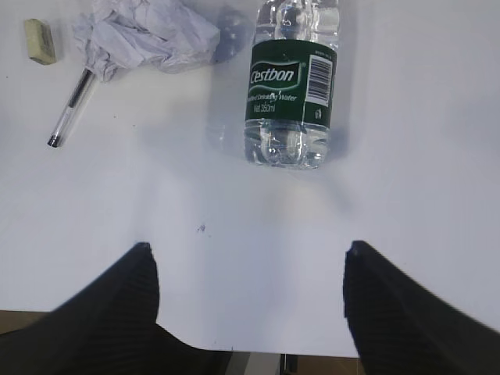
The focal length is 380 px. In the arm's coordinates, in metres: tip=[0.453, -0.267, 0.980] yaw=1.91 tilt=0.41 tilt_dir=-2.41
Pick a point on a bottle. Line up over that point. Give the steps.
Bottle: pixel (295, 42)
Spot straight below the gripper: (281, 192)
Error right in the image ≈ 0.011 m
Error up in the image ≈ 0.104 m
Image right, in the arm's axes = (cos(yaw), sin(yaw)) = (cos(1.91), sin(1.91)) = (-0.333, 0.943)
Image up, in the arm's axes = (-sin(yaw), cos(yaw)) = (-0.943, -0.333)
Move = error right × image right + error up × image up = 0.011 × (-0.333, 0.943) + 0.104 × (-0.943, -0.333) = (-0.102, -0.024) m
New position = tip + move = (0.453, -0.267) + (-0.102, -0.024) = (0.351, -0.291) m
Distance to move = √((-0.102)² + (-0.024)²) = 0.105 m
Already lined up (within 0.02 m)? 0.105 ≥ 0.02, so no
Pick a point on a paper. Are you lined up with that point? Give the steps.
Paper: pixel (127, 34)
Spot straight below the gripper: (281, 192)
Error right in the image ≈ -0.109 m
Error up in the image ≈ 0.116 m
Image right, in the arm's axes = (cos(yaw), sin(yaw)) = (cos(1.91), sin(1.91)) = (-0.333, 0.943)
Image up, in the arm's axes = (-sin(yaw), cos(yaw)) = (-0.943, -0.333)
Move = error right × image right + error up × image up = -0.109 × (-0.333, 0.943) + 0.116 × (-0.943, -0.333) = (-0.073, -0.141) m
New position = tip + move = (0.453, -0.267) + (-0.073, -0.141) = (0.380, -0.408) m
Distance to move = √((-0.073)² + (-0.141)²) = 0.159 m
Lined up (within 0.02 m)? 0.159 ≥ 0.02, so no
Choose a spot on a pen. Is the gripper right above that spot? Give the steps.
Pen: pixel (56, 140)
Spot straight below the gripper: (281, 192)
Error right in the image ≈ -0.193 m
Error up in the image ≈ 0.042 m
Image right, in the arm's axes = (cos(yaw), sin(yaw)) = (cos(1.91), sin(1.91)) = (-0.333, 0.943)
Image up, in the arm's axes = (-sin(yaw), cos(yaw)) = (-0.943, -0.333)
Move = error right × image right + error up × image up = -0.193 × (-0.333, 0.943) + 0.042 × (-0.943, -0.333) = (0.025, -0.196) m
New position = tip + move = (0.453, -0.267) + (0.025, -0.196) = (0.478, -0.463) m
Distance to move = √(0.025² + (-0.196)²) = 0.198 m
Lined up (within 0.02 m)? 0.198 ≥ 0.02, so no
